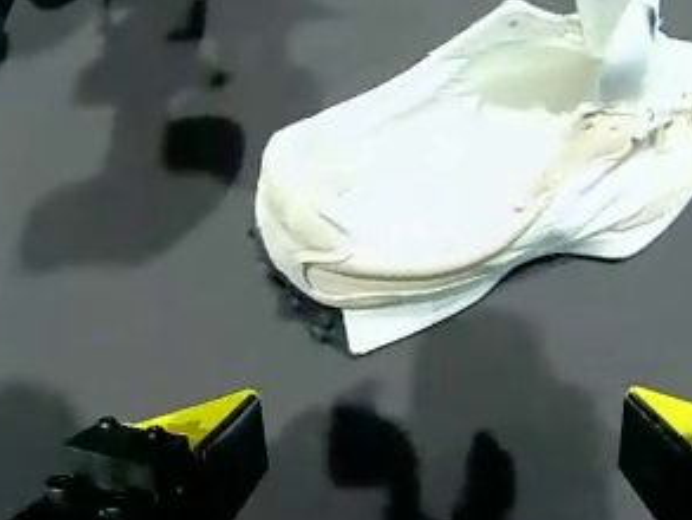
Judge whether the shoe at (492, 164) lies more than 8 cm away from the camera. yes
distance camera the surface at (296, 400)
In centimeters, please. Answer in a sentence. It's 24.5 cm away.
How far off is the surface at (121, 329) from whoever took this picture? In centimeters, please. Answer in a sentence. The camera is 26.6 cm from the surface at (121, 329).
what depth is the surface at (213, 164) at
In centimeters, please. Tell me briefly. 29.5 cm or so.
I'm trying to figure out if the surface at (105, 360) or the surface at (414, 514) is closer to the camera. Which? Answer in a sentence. It looks like the surface at (414, 514) is nearer.
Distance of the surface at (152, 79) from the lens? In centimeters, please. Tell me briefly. Looks like 32.4 cm.
